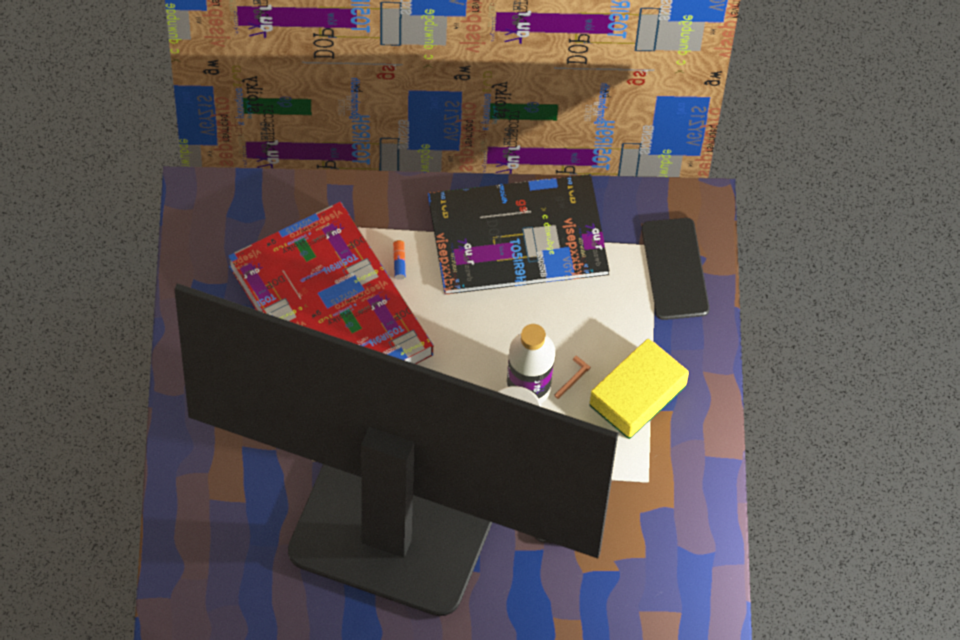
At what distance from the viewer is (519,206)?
412.1 cm

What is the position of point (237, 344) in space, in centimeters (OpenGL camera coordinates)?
(-27.1, -2.7, -360.9)

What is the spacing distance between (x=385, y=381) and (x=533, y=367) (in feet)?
1.29

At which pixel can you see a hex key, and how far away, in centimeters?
[574,378], 401.1 centimeters

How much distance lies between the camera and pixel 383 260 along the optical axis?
161.03 inches

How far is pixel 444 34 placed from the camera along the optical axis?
4.33 meters

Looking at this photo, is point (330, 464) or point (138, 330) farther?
point (138, 330)

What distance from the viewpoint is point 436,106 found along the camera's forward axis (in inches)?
176.58

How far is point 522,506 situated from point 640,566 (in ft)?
0.85

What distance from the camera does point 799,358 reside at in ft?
15.93

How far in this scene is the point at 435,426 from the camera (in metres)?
3.61

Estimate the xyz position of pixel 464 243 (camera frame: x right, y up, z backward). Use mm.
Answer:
(-20, 97, -4093)

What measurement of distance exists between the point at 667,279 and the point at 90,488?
1.07m

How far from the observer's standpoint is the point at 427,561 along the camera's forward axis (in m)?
3.88

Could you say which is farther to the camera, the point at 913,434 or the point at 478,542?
the point at 913,434

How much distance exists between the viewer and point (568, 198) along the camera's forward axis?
4.13m

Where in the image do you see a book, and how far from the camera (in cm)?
(330, 285), 403.9 cm

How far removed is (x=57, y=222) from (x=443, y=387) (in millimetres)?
1550

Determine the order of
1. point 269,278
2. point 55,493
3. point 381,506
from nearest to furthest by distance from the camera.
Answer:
point 381,506, point 269,278, point 55,493
